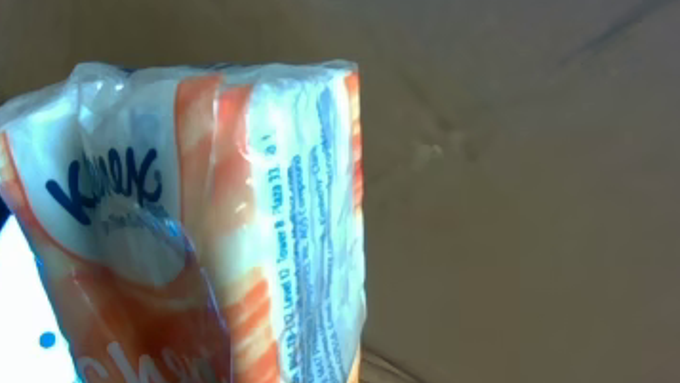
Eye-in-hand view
- Please give distance of the spot at (471,48) from the spot at (511,294). Report lengths in mm. No need to be exact. Spell it out.
- one hundred twenty-seven millimetres
- How much distance lies between the spot at (450,151) and the spot at (229,42), point to point? Report lengths in mm. No need to be exact. Spell it out.
- eighty-six millimetres
- Measure the spot at (654,239) to the spot at (202,147), straight line. Report lengths in mm. No need to be exact. Spell it out.
- two hundred fifteen millimetres
